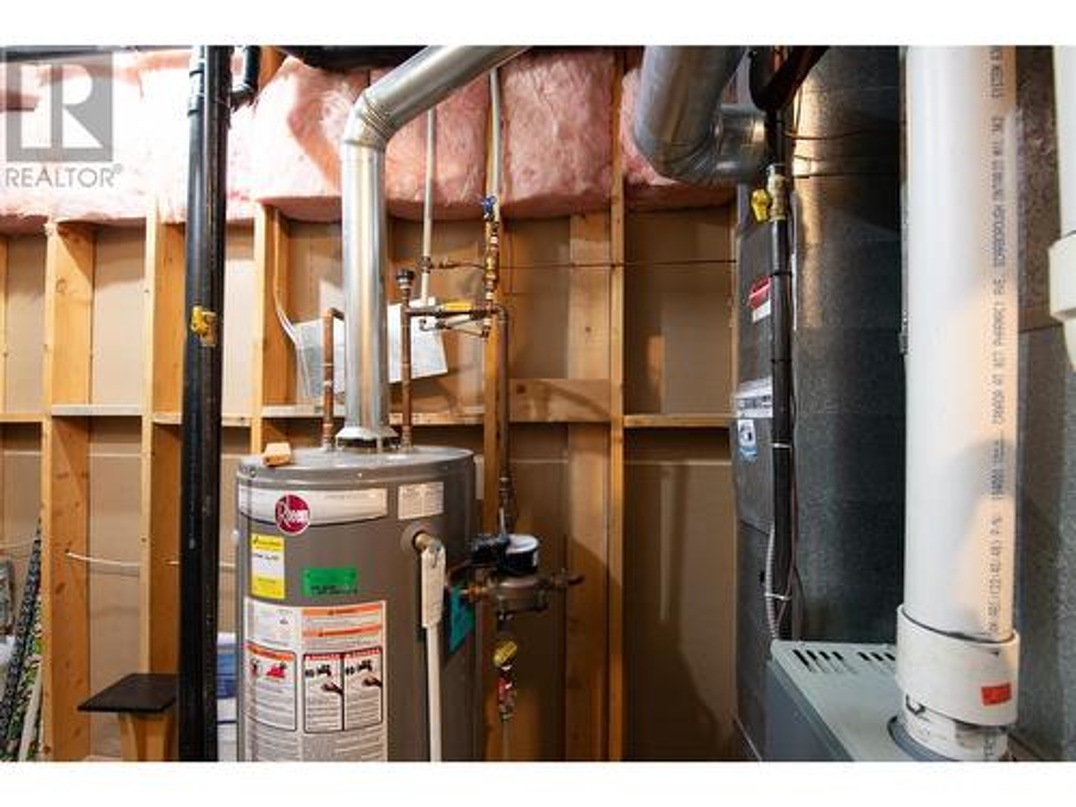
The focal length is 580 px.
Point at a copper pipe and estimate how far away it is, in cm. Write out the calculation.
Location: (504, 427)
Edges: (500, 304), (506, 532)
Span in the image = √((506 - 500)² + (532 - 304)²) = 228 px
True span ≈ 55.9 cm
Distance from the camera = focal length · true span / span in the image = 580 · 55.9 / 228 = 142.2 cm
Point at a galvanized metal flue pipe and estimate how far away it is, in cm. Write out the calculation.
Location: (373, 220)
Edges: (338, 440), (420, 52)
Span in the image = √((420 - 338)² + (440 - 52)²) = 397 px
True span ≈ 78.5 cm
Distance from the camera = focal length · true span / span in the image = 580 · 78.5 / 397 = 114.7 cm
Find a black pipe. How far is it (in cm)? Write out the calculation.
Location: (205, 403)
Edges: (192, 758), (211, 48)
Span in the image = √((211 - 192)² + (758 - 48)²) = 710 px
True span ≈ 154.1 cm
Distance from the camera = focal length · true span / span in the image = 580 · 154.1 / 710 = 125.9 cm
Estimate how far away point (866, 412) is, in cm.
100.3
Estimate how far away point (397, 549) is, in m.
0.98
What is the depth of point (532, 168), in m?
1.51
